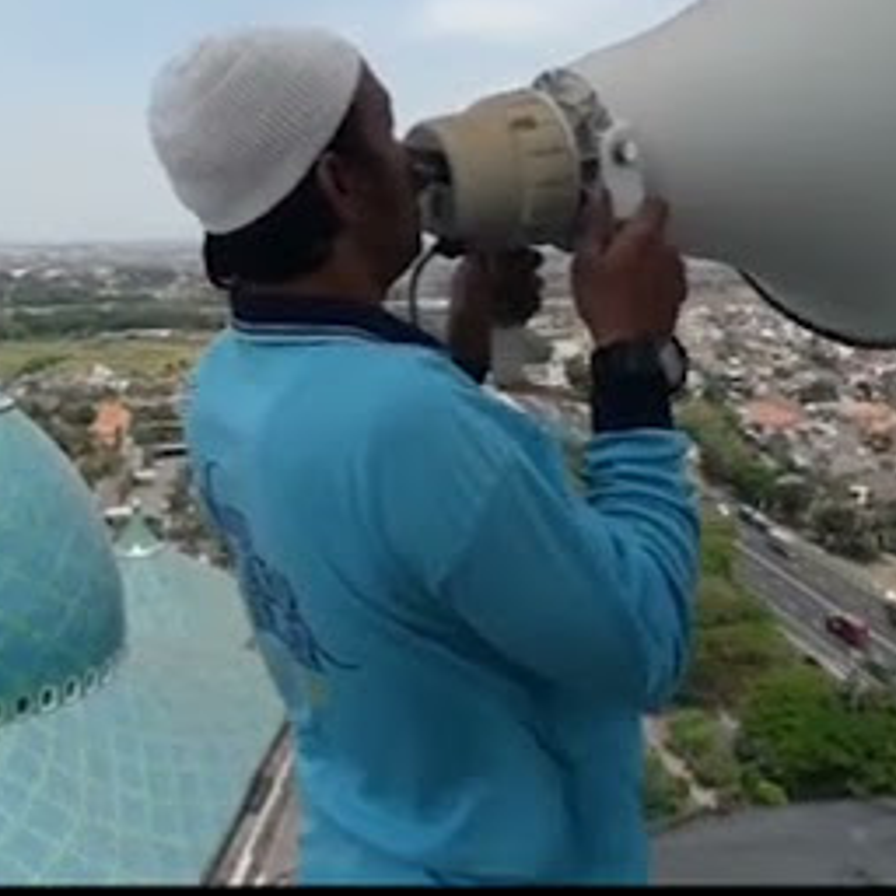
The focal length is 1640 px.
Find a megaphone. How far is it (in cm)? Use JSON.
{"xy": [813, 110], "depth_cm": 181.6}
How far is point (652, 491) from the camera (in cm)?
148.0
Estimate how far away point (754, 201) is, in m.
1.844
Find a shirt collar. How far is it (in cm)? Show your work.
Pixel: (320, 320)
Opposite edges: (232, 306), (442, 344)
Size in the image = sqrt((442 - 232)**2 + (344 - 306)**2) = 213 px
Actual size ~ 19.4 cm
Distance = focal length * actual size / size in the image = 1640 * 19.4 / 213 = 149.4 cm
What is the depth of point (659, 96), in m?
1.757
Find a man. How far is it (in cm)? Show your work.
Pixel: (425, 495)
Opposite edges: (271, 33), (558, 880)
Size in the image = sqrt((558 - 271)**2 + (880 - 33)**2) = 894 px
Actual size ~ 79.3 cm
Distance = focal length * actual size / size in the image = 1640 * 79.3 / 894 = 145.5 cm
